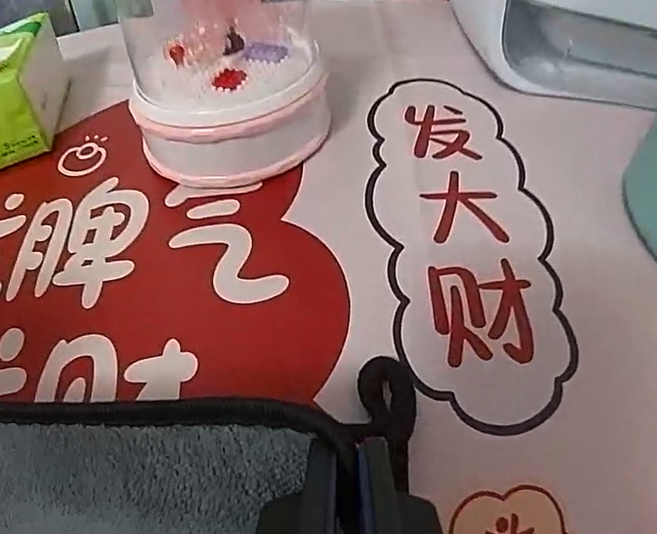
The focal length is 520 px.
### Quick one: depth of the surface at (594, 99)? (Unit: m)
Close to 0.298 meters.

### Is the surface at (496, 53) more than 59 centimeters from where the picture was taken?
No.

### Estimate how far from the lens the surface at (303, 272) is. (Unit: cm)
The camera is 22.1 centimeters from the surface at (303, 272).

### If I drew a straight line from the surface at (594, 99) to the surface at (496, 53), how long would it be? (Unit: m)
Around 0.077 meters, point to point.

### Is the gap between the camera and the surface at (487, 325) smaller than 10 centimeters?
No.

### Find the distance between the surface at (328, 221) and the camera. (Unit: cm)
About 23.9 centimeters from the camera.

